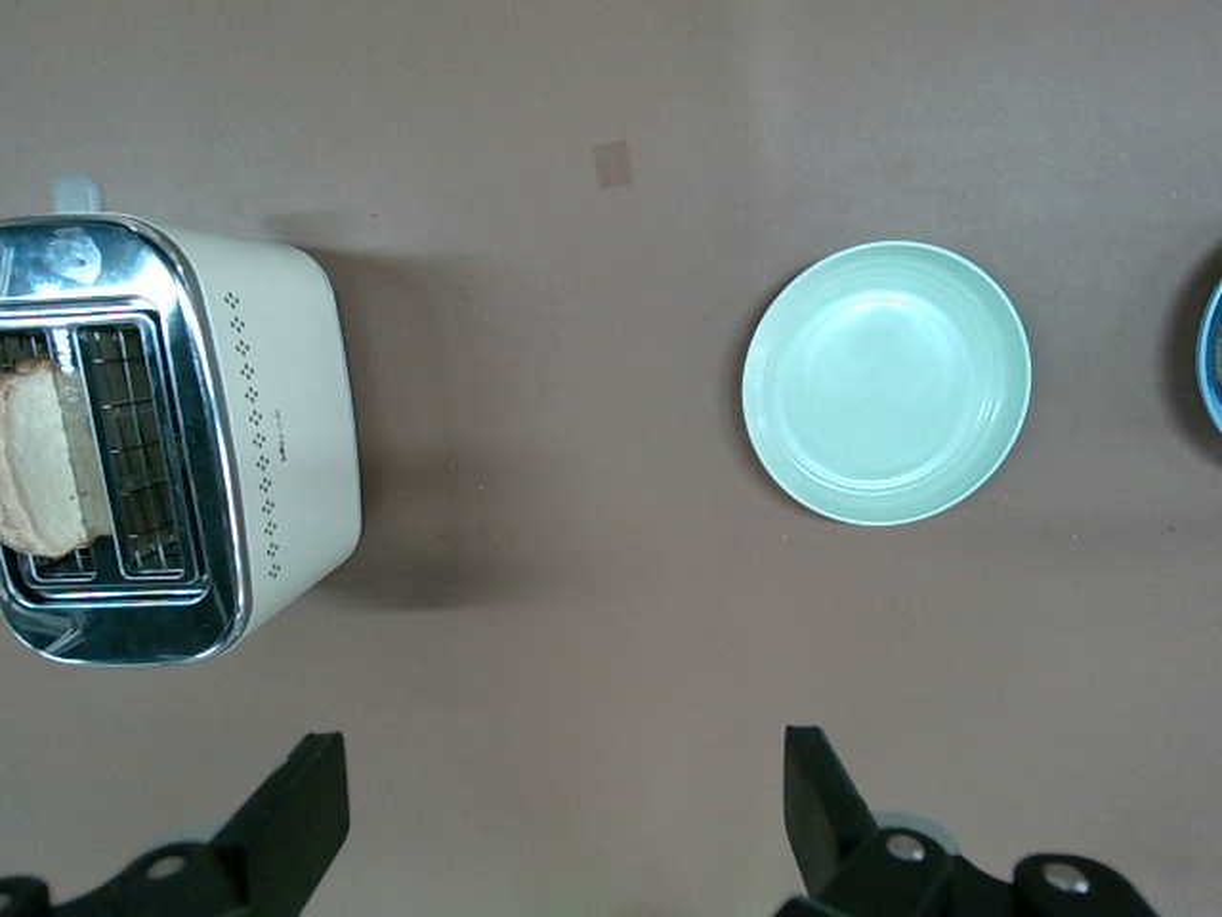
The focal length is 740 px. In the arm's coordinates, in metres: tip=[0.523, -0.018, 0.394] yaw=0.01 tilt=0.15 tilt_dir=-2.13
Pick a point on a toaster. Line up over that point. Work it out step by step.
Toaster: pixel (197, 344)
Spot straight below the gripper: (646, 435)
Offset right in the image ≈ -0.225 m
Offset up in the image ≈ 0.079 m
Image right, in the arm's axes = (cos(yaw), sin(yaw)) = (cos(0.01), sin(0.01)) = (1.000, 0.010)
Image up, in the arm's axes = (-sin(yaw), cos(yaw)) = (-0.010, 1.000)
Move = offset right × image right + offset up × image up = -0.225 × (1.000, 0.010) + 0.079 × (-0.010, 1.000) = (-0.226, 0.077) m
Target = tip + move = (0.523, -0.018) + (-0.226, 0.077) = (0.297, 0.059) m
Distance to move = √((-0.226)² + 0.077²) = 0.239 m
Already lined up (within 0.02 m)? 0.239 ≥ 0.02, so no
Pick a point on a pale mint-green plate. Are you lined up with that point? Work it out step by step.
Pale mint-green plate: pixel (888, 362)
Spot straight below the gripper: (646, 435)
Offset right in the image ≈ 0.174 m
Offset up in the image ≈ 0.053 m
Image right, in the arm's axes = (cos(yaw), sin(yaw)) = (cos(0.01), sin(0.01)) = (1.000, 0.010)
Image up, in the arm's axes = (-sin(yaw), cos(yaw)) = (-0.010, 1.000)
Move = offset right × image right + offset up × image up = 0.174 × (1.000, 0.010) + 0.053 × (-0.010, 1.000) = (0.173, 0.055) m
Target = tip + move = (0.523, -0.018) + (0.173, 0.055) = (0.696, 0.037) m
Distance to move = √(0.173² + 0.055²) = 0.182 m
Lined up (within 0.02 m)? 0.182 ≥ 0.02, so no
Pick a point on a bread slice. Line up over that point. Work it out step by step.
Bread slice: pixel (52, 495)
Spot straight below the gripper: (646, 435)
Offset right in the image ≈ -0.303 m
Offset up in the image ≈ 0.003 m
Image right, in the arm's axes = (cos(yaw), sin(yaw)) = (cos(0.01), sin(0.01)) = (1.000, 0.010)
Image up, in the arm's axes = (-sin(yaw), cos(yaw)) = (-0.010, 1.000)
Move = offset right × image right + offset up × image up = -0.303 × (1.000, 0.010) + 0.003 × (-0.010, 1.000) = (-0.303, 0.000) m
Target = tip + move = (0.523, -0.018) + (-0.303, 0.000) = (0.220, -0.018) m
Distance to move = √((-0.303)² + 0.000²) = 0.303 m
Already lined up (within 0.02 m)? 0.303 ≥ 0.02, so no
